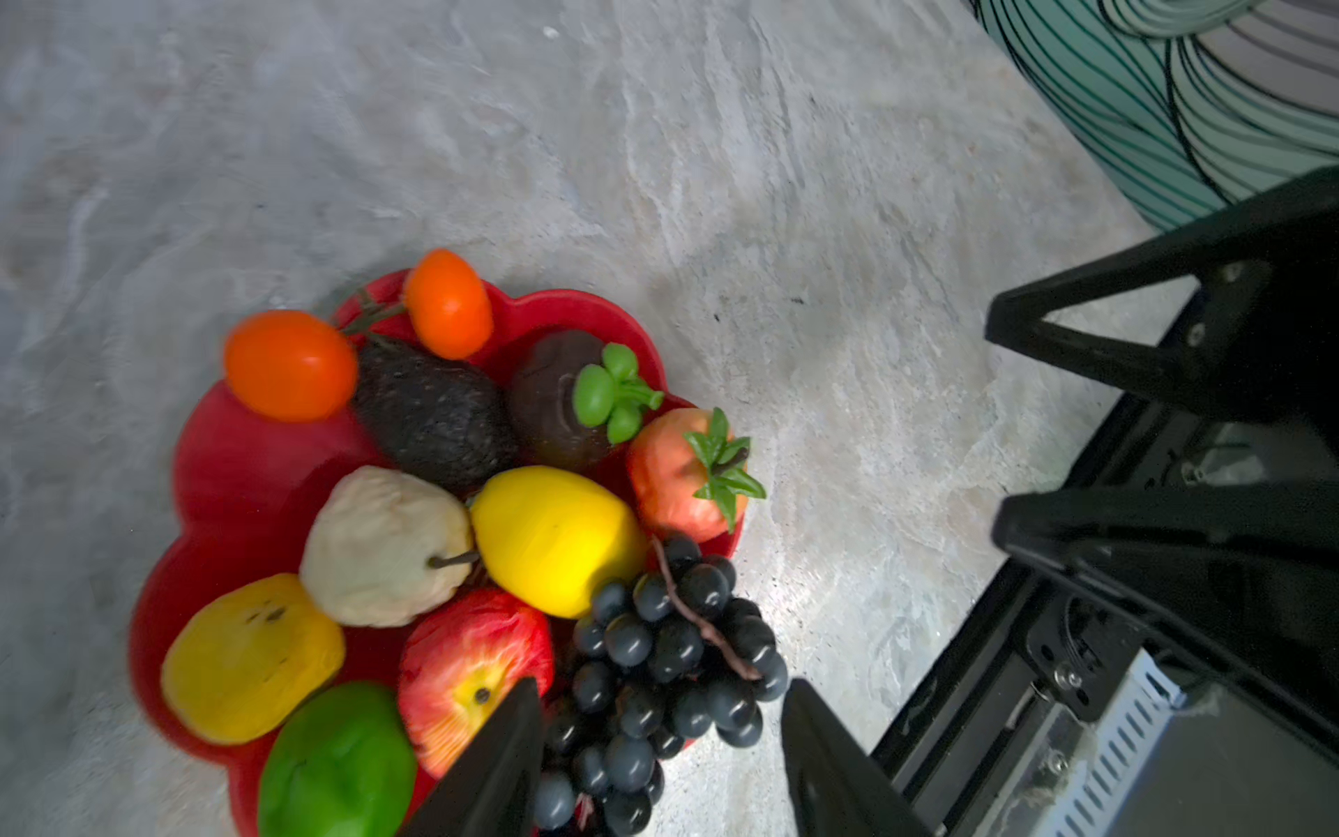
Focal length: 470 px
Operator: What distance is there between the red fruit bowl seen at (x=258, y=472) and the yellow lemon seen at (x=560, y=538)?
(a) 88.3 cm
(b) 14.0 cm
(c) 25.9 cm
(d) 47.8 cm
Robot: (b) 14.0 cm
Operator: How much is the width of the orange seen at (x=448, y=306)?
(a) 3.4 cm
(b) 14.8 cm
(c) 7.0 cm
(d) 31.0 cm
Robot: (a) 3.4 cm
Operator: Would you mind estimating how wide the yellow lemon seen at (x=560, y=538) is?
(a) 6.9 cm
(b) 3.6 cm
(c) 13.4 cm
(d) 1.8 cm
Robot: (a) 6.9 cm
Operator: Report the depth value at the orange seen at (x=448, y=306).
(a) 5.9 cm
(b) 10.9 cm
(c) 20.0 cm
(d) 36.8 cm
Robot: (c) 20.0 cm
